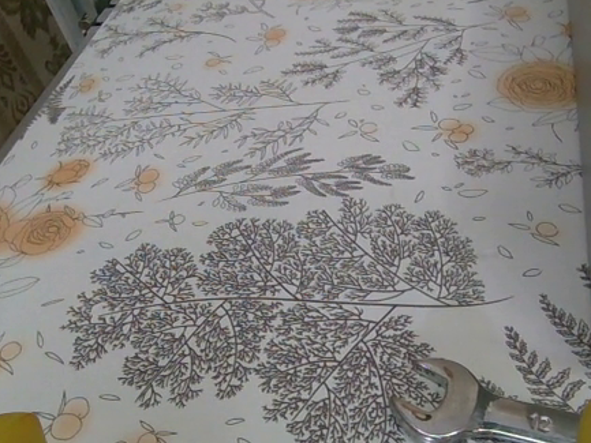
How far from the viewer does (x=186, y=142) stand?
0.882ft

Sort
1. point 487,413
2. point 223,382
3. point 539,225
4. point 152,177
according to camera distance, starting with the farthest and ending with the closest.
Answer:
1. point 152,177
2. point 539,225
3. point 223,382
4. point 487,413

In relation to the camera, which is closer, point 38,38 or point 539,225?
point 539,225

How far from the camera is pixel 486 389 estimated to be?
0.159 metres

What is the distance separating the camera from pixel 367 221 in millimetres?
213

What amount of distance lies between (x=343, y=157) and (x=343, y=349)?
0.319 feet

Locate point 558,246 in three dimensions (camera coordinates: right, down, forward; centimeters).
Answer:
(9.5, 0.9, 19.0)

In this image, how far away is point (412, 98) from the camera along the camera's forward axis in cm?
26.3

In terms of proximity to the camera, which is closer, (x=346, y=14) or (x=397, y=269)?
(x=397, y=269)

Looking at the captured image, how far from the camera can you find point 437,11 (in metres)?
0.317

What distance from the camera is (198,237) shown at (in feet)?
0.727

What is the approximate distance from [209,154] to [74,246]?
7.5 cm

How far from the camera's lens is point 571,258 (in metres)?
0.186

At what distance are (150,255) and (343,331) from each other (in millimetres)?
88

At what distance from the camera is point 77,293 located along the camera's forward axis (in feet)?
0.694

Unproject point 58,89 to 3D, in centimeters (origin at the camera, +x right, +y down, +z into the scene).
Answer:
(-14.5, -8.1, 32.6)

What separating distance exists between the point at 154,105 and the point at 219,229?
0.109 metres

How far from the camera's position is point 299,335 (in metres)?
0.183

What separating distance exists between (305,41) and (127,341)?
0.206 meters

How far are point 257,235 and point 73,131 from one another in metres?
0.141

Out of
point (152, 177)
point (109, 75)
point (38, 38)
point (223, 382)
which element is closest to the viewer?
point (223, 382)

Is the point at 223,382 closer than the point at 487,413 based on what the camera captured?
No

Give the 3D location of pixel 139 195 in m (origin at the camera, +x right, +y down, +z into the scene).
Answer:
(-0.072, -0.012, 0.246)
